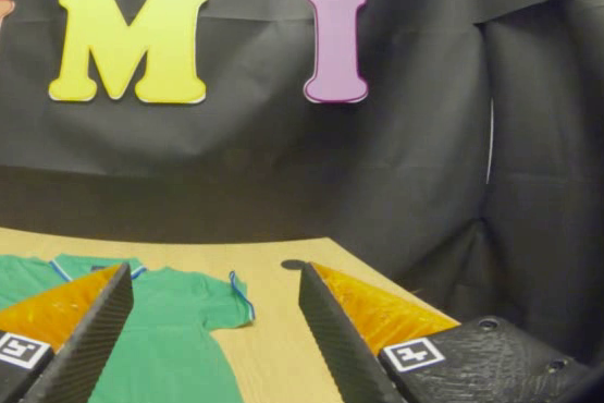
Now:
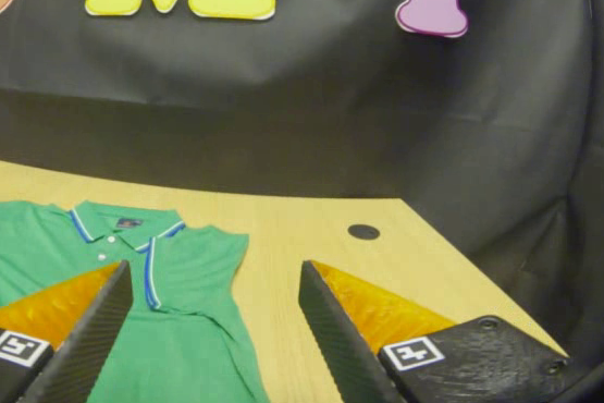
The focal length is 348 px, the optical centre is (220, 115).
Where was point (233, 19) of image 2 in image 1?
[172, 103]
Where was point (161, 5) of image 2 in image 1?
[113, 93]
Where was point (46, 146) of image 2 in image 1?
[19, 211]
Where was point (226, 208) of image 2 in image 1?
[178, 255]
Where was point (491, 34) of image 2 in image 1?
[392, 93]
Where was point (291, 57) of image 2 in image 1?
[219, 131]
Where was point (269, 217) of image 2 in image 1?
[216, 260]
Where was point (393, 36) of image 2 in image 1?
[303, 108]
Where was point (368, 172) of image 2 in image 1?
[294, 219]
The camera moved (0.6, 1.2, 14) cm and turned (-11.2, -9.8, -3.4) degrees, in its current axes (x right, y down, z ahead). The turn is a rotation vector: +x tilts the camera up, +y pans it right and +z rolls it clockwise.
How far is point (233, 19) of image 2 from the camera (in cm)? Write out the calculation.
Match in image 1: (172, 103)
Lens distortion: too large to triangulate
Depth by eye ≈ 57.2 cm
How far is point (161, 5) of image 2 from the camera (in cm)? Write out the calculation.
Match in image 1: (113, 93)
Lens distortion: too large to triangulate
Depth by eye ≈ 57.9 cm
